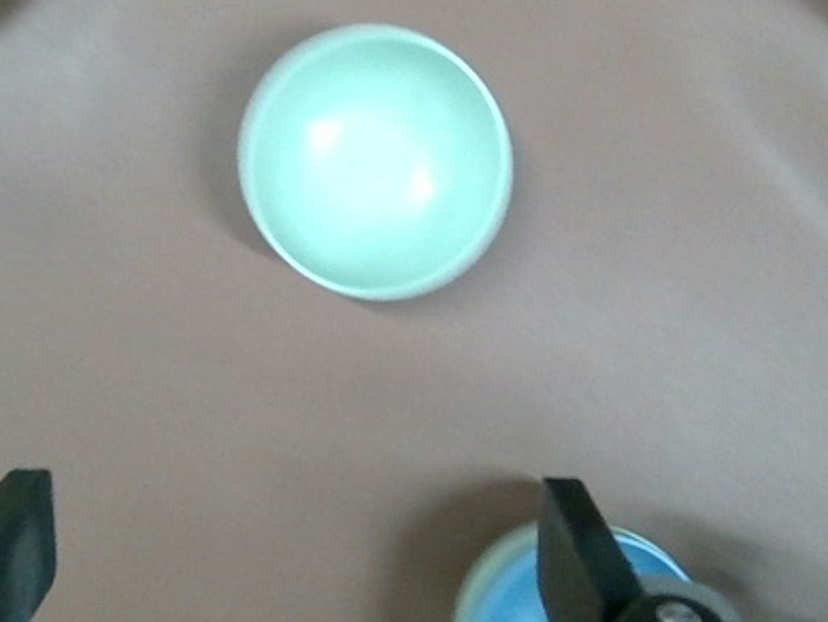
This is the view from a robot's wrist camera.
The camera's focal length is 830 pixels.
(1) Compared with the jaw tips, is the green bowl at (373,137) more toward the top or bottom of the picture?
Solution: Top.
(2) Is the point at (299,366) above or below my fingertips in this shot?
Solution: Above.
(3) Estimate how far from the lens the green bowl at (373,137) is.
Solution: 46.2 cm.
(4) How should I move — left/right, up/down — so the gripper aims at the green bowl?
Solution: Right by 2.3 cm, up by 7.6 cm.
